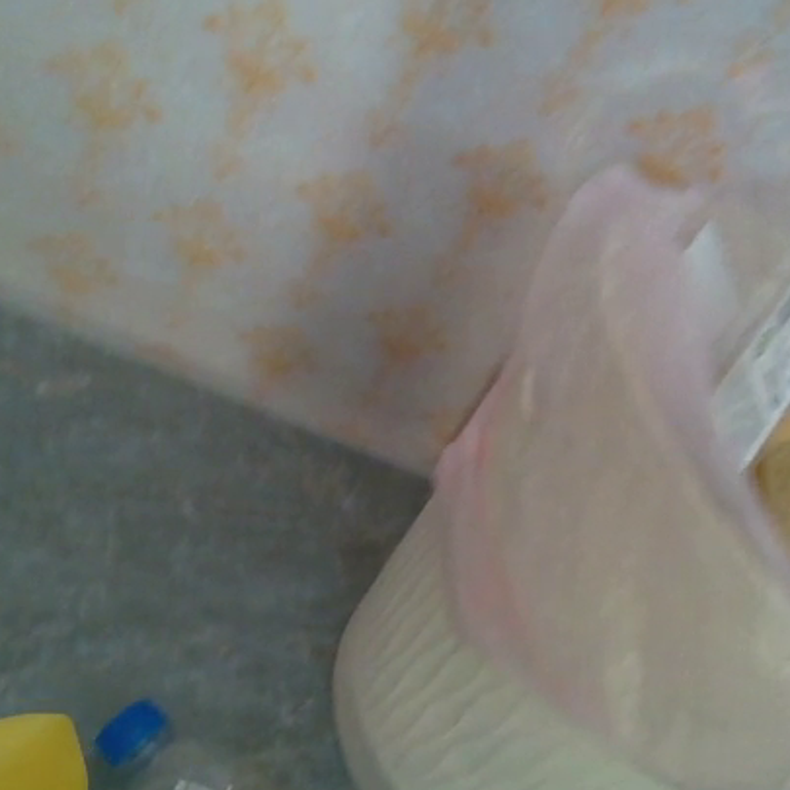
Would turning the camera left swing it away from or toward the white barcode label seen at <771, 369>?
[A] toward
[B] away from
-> B
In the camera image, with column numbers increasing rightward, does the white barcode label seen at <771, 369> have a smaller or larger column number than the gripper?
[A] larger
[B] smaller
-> A
